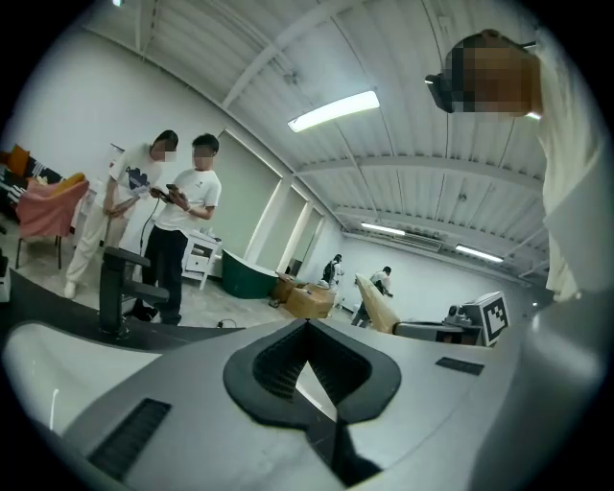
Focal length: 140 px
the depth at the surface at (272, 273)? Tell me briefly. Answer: Looks like 3.08 meters.
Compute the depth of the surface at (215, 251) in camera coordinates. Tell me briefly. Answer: It's roughly 2.01 meters from the lens.
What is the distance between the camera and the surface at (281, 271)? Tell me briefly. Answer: The surface at (281, 271) sits about 3.94 meters away.
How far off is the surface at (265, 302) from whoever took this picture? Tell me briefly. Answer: Its depth is about 2.74 meters.
